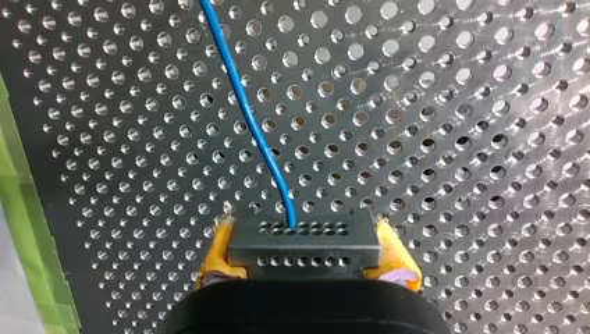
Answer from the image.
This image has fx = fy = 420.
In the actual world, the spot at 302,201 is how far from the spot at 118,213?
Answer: 14.8 cm
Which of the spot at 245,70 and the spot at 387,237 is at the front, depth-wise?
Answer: the spot at 387,237
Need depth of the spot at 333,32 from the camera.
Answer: 24.5 cm
